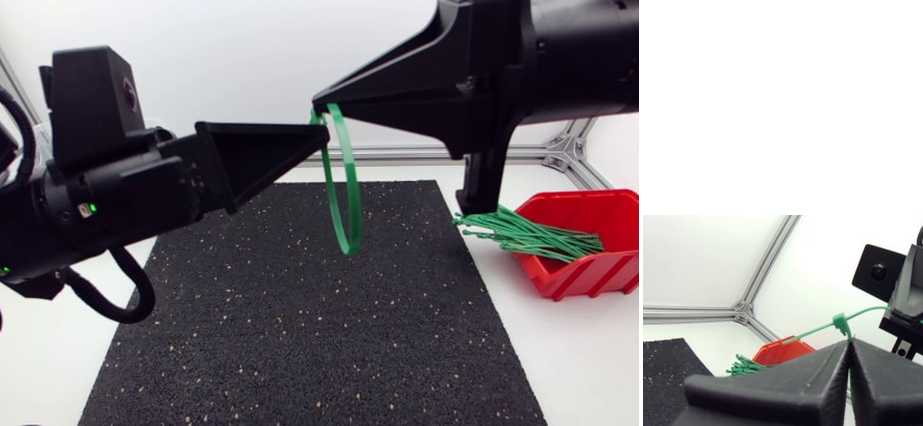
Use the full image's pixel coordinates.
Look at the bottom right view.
<question>Give me the range from the camera to the red box at (782, 351).</question>
<answer>0.717 m</answer>
<question>Give me the range from the camera to the surface at (804, 401).</question>
<answer>0.043 m</answer>
<question>Give me the range from the camera to the surface at (868, 316).</question>
<answer>0.756 m</answer>
<question>Give me the range from the camera to the surface at (725, 253).</question>
<answer>0.756 m</answer>
<question>Give me the range from the camera to the surface at (670, 364).</question>
<answer>0.513 m</answer>
<question>Give me the range from the camera to the surface at (871, 221).</question>
<answer>0.728 m</answer>
<question>The surface at (876, 357) — depth?</question>
<answer>0.073 m</answer>
